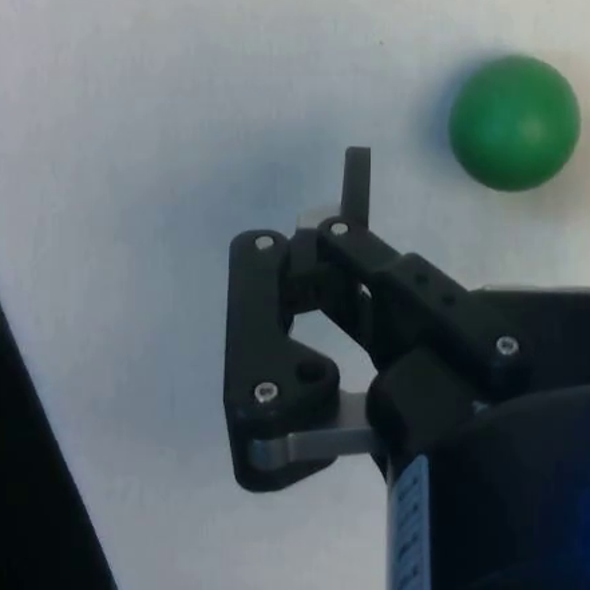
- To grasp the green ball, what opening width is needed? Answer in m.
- 0.042 m.
